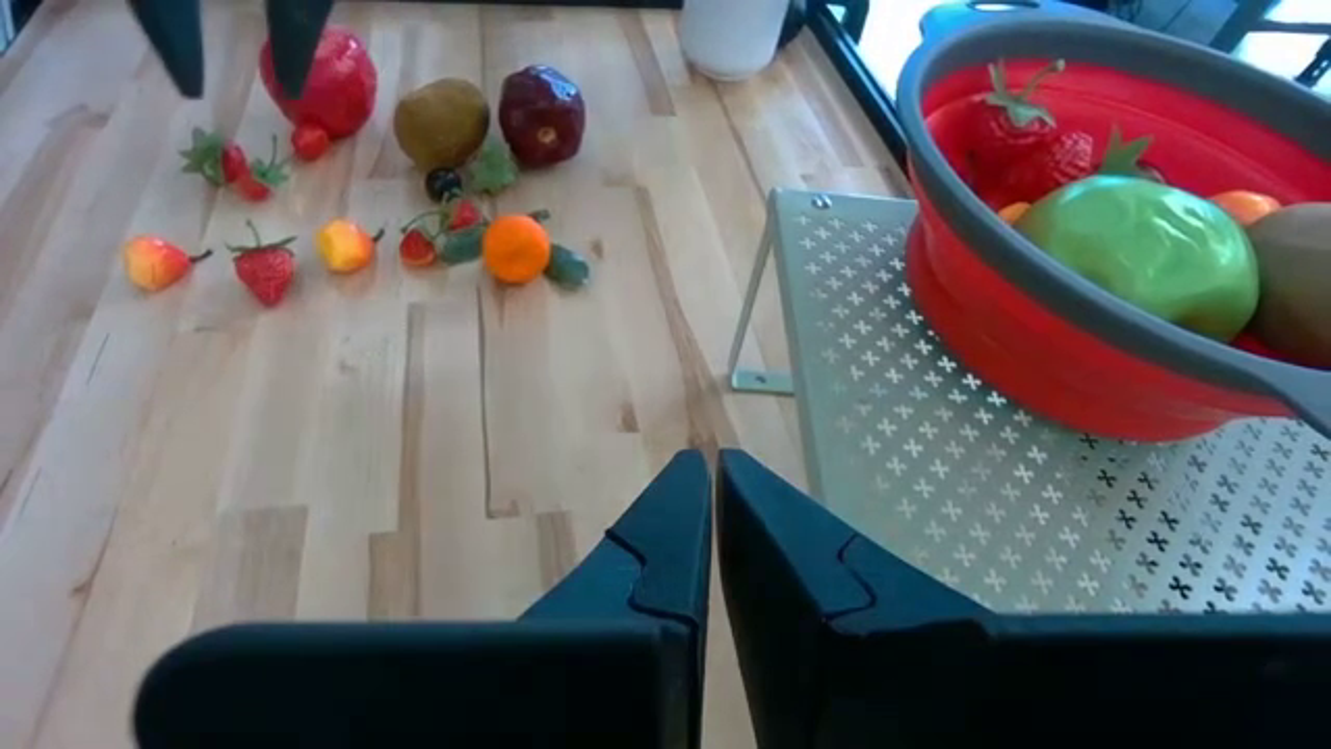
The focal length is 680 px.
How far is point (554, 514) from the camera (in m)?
0.352
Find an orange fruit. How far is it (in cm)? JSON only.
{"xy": [514, 242], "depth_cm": 42.5}
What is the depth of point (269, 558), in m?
0.321
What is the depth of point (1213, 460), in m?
0.242
